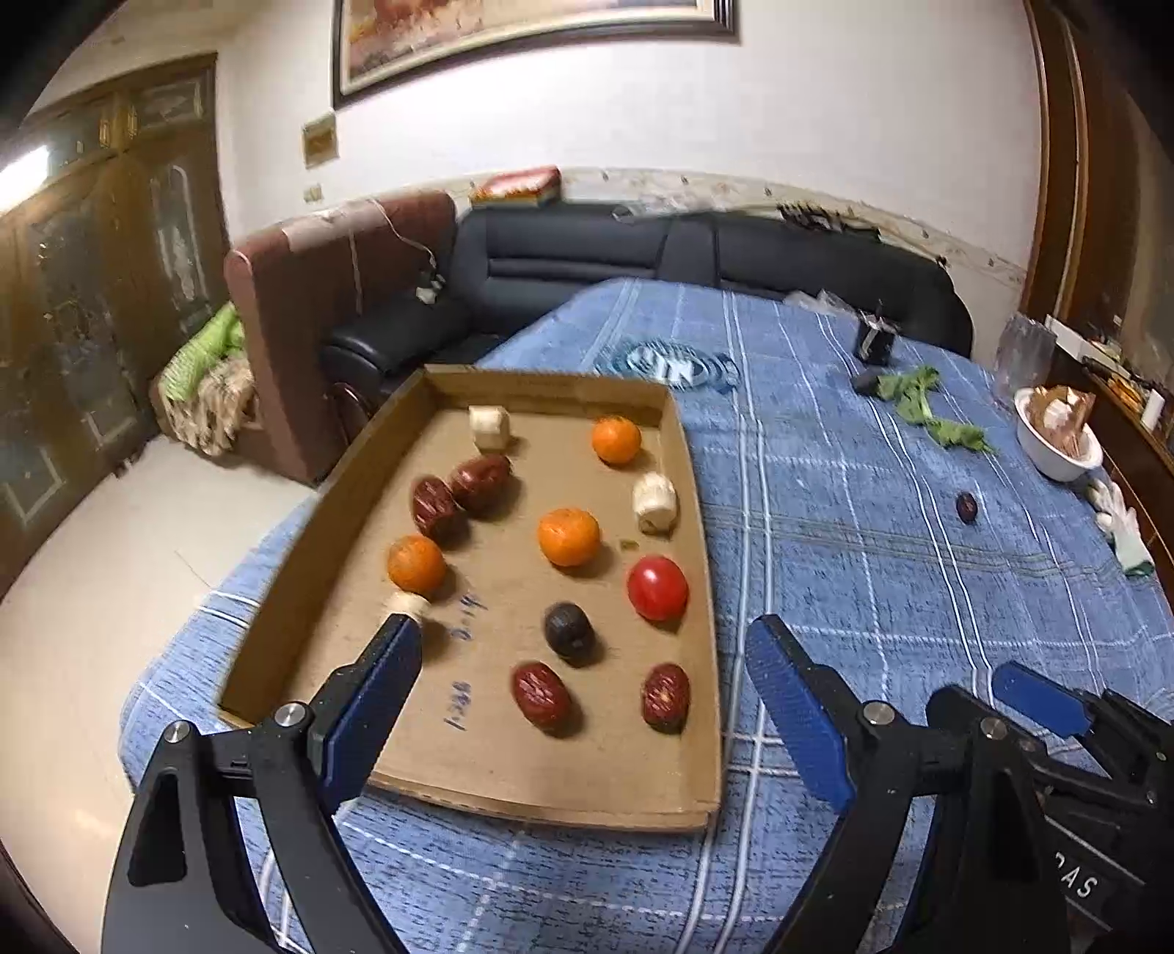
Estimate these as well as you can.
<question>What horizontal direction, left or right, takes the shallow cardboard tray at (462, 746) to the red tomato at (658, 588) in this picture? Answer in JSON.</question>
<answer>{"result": "right"}</answer>
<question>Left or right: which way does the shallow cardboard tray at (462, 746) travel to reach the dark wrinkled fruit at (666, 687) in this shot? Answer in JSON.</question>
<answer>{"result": "right"}</answer>
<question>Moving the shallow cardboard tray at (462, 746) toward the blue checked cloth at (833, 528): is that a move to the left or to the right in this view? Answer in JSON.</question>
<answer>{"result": "right"}</answer>
